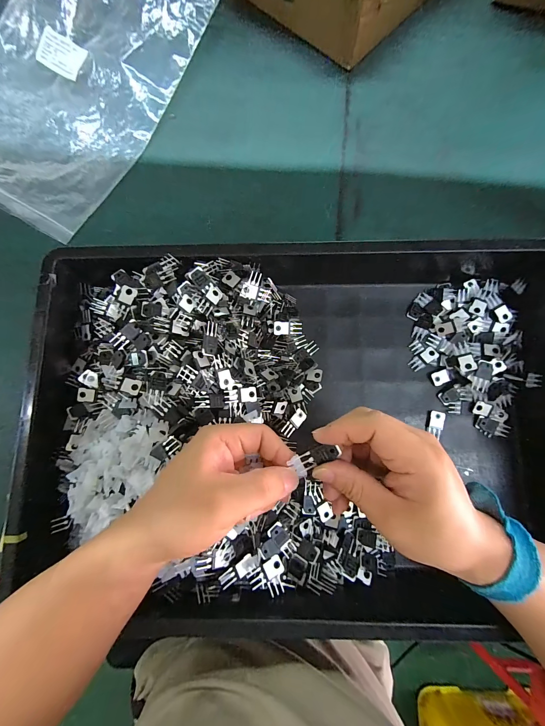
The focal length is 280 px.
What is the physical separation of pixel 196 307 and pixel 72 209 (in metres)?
0.253

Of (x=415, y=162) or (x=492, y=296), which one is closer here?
(x=492, y=296)

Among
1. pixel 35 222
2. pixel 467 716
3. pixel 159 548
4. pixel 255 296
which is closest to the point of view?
pixel 159 548

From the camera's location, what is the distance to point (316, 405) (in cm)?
33.6

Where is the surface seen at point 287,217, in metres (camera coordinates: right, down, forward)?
(0.021, -0.202, 0.392)

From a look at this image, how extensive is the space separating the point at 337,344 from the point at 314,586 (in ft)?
0.844

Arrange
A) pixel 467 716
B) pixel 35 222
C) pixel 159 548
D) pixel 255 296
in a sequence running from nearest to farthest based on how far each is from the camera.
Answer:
pixel 159 548 < pixel 255 296 < pixel 35 222 < pixel 467 716

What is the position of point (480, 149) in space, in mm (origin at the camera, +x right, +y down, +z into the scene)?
(287, -296, 390)

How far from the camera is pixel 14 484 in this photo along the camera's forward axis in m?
0.270

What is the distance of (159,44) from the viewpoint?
1.302ft

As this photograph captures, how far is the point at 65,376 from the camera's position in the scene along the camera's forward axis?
0.312m

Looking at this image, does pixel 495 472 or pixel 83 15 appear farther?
pixel 83 15

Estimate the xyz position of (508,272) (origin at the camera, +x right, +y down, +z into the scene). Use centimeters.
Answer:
(27.9, -10.7, 33.4)

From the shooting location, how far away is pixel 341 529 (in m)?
0.306

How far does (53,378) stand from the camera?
300 millimetres

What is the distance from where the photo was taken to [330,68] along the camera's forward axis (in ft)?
1.371

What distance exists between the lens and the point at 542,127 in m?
0.397

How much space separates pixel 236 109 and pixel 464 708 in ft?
5.293

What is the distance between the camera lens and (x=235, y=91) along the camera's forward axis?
1.354 ft

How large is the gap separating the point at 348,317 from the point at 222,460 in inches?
9.60

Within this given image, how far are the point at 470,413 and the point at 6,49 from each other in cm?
84.4

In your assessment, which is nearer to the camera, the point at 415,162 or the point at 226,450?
the point at 226,450

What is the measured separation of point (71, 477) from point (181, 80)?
542 mm
